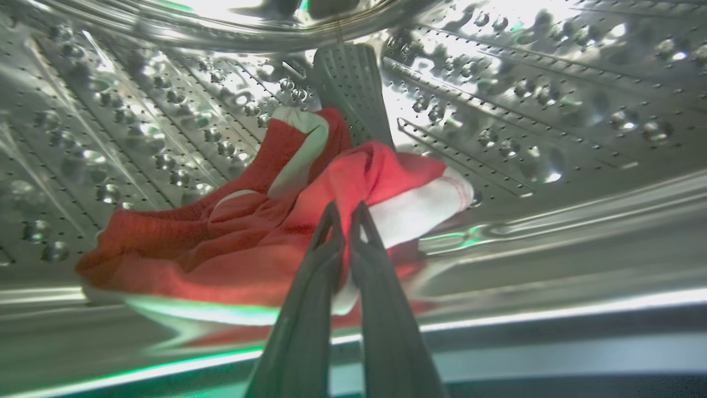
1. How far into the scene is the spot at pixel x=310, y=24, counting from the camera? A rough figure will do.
12 inches.
